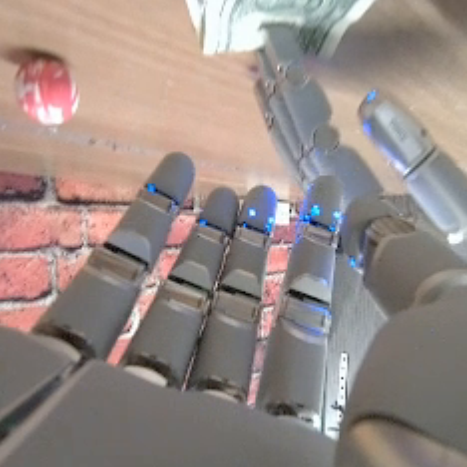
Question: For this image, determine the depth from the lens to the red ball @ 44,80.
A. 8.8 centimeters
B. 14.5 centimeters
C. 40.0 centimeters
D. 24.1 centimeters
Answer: D

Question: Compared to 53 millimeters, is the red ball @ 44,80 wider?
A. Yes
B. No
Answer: B

